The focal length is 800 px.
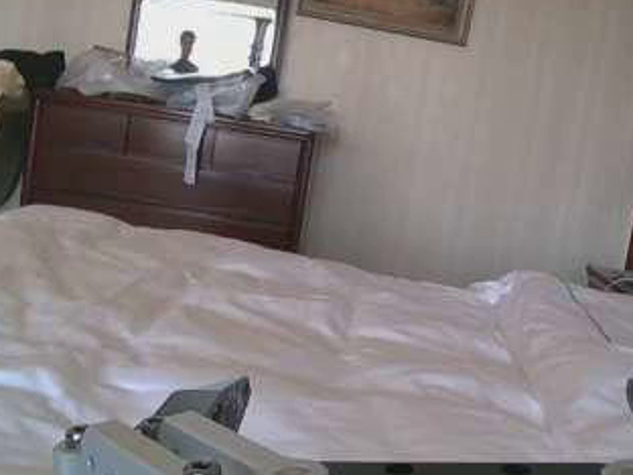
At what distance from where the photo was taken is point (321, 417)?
88.2 cm

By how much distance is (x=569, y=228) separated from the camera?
3812 millimetres

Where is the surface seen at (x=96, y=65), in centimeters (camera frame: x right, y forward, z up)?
(-91.0, 340.2, 72.0)

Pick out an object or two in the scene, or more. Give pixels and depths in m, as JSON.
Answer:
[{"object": "white sheet", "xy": [67, 329], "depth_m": 1.071}]

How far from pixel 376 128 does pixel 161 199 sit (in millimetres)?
1078

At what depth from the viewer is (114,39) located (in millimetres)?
3809

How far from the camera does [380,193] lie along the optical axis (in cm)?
384.4

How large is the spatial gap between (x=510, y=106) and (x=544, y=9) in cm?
49.2

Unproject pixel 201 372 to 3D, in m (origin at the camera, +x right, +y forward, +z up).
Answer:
(-0.135, 0.981, -0.162)

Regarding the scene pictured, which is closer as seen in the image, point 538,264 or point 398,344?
point 398,344

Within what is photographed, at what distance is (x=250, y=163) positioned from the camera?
335.8 cm

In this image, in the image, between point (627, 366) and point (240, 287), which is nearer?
point (627, 366)

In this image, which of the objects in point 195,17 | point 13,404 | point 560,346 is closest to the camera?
point 13,404

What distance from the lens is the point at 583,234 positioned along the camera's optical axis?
381.2cm

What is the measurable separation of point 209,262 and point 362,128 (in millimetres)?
2272

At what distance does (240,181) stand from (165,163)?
318mm

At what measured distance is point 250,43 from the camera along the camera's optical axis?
3726mm

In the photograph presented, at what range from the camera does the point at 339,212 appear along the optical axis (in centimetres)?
386.6
